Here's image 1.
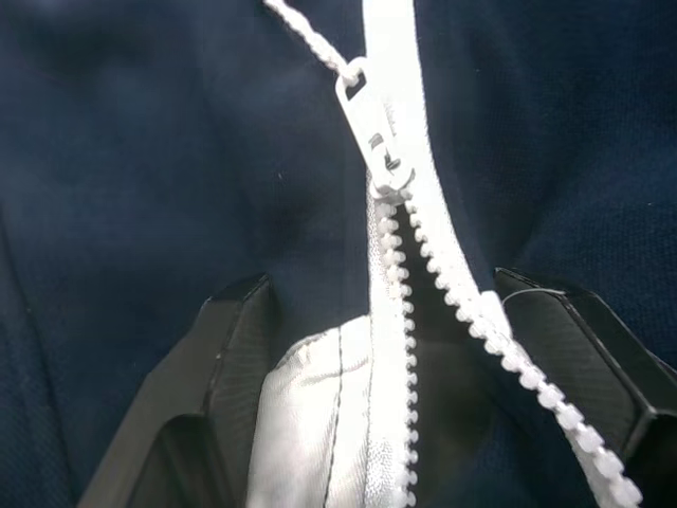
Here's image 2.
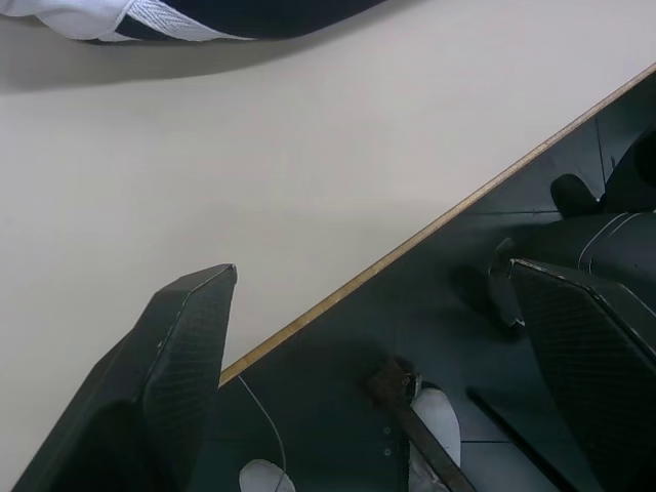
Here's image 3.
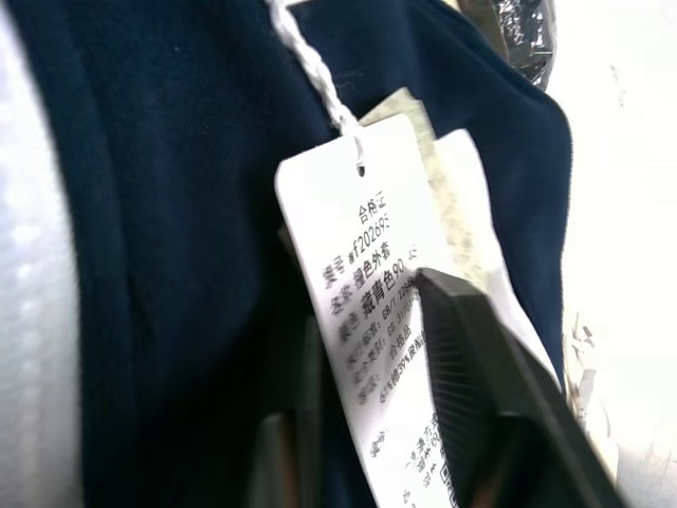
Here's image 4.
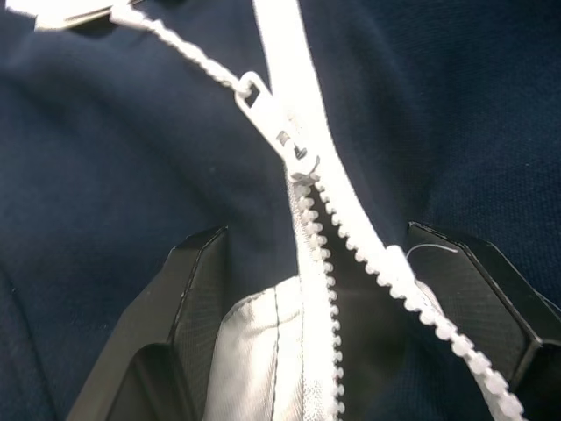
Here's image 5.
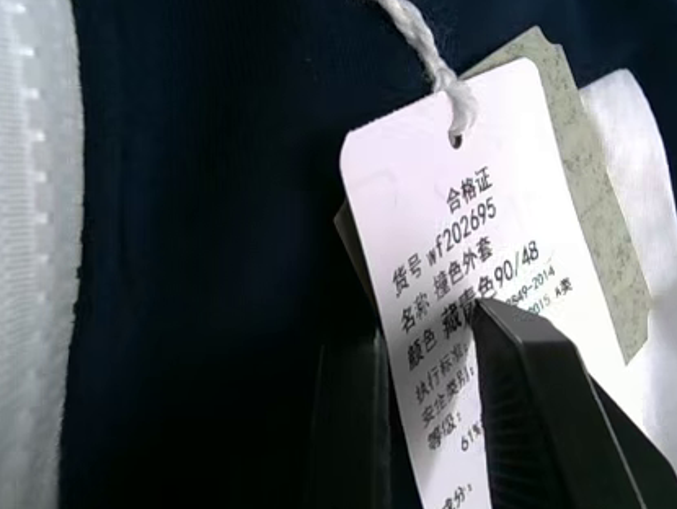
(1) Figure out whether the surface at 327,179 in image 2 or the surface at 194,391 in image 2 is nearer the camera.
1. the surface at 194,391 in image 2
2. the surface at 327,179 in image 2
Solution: 1
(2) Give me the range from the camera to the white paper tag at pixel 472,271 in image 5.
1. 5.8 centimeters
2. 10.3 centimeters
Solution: 2
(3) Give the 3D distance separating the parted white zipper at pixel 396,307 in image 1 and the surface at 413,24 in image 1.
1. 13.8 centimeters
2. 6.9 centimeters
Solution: 2
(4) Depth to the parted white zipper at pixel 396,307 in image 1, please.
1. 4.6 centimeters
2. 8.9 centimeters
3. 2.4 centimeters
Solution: 2
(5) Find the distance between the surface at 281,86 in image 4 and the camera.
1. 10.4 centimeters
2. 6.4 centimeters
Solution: 1
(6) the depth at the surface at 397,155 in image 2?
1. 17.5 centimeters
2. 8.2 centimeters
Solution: 1
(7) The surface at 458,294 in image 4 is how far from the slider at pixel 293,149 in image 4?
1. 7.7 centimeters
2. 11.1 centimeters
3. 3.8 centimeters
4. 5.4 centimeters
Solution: 4
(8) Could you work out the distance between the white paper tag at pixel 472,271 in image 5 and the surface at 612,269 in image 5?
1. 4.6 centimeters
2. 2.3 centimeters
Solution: 1
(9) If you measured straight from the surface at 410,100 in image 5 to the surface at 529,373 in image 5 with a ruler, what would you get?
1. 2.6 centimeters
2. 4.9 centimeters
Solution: 2
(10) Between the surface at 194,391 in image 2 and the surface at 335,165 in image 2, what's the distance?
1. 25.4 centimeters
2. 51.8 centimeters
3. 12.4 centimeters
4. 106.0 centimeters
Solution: 3
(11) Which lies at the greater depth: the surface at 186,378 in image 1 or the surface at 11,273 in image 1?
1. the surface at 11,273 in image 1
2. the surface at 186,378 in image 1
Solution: 1
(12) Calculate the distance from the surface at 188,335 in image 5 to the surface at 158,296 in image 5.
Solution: 0.6 centimeters.
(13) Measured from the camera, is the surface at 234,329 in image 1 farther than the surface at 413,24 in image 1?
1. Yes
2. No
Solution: 2
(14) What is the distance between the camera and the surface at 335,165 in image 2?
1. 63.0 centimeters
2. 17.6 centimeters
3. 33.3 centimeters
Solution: 2
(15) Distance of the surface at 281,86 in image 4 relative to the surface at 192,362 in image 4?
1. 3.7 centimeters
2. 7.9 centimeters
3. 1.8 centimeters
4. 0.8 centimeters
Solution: 2
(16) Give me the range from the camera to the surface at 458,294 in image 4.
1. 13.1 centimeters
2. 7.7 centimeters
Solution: 2
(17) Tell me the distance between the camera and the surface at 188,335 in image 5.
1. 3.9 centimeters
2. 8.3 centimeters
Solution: 2
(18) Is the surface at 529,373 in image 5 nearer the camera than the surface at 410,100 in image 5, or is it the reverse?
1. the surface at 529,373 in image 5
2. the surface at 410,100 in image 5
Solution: 1
